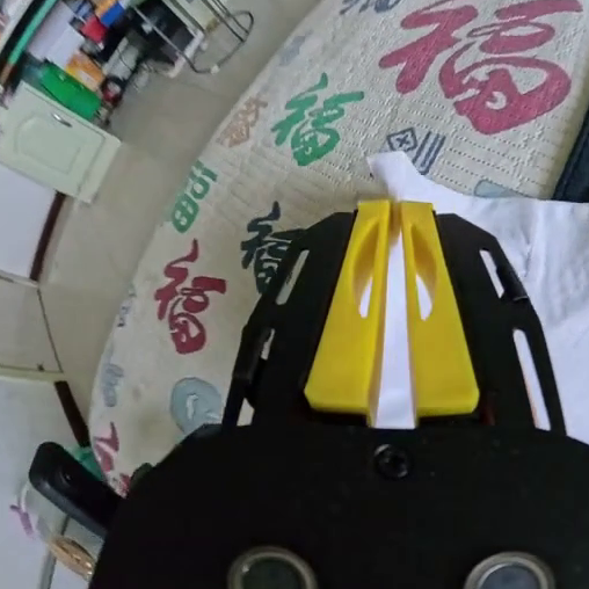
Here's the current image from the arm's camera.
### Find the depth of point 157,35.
Around 1.76 m.

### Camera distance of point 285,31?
That's 1.36 m.

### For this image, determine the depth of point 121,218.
About 1.99 m.

